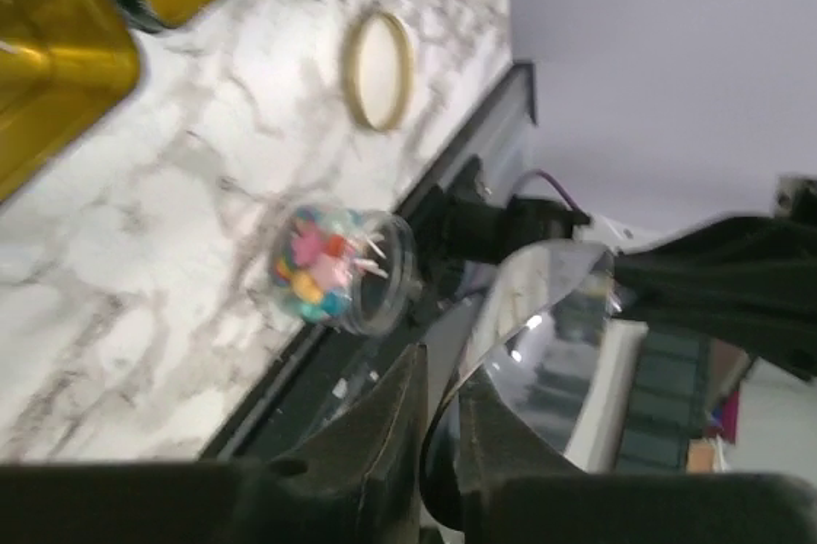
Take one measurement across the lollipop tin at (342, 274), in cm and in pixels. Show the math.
Actual size ≈ 7.7 cm
Opposite edges: (332, 325), (355, 211)
Size in the image = √((355 - 332)² + (325 - 211)²) = 116 px
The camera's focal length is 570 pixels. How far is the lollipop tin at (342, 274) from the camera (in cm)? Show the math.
Distance from the camera = focal length × actual size / size in the image = 570 × 7.7 / 116 = 37.8 cm
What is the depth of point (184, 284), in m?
0.302
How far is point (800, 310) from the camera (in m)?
0.194
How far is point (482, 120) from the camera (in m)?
0.662
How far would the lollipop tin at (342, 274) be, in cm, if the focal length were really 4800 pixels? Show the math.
Distance from the camera = focal length × actual size / size in the image = 4800 × 7.7 / 116 = 318.6 cm
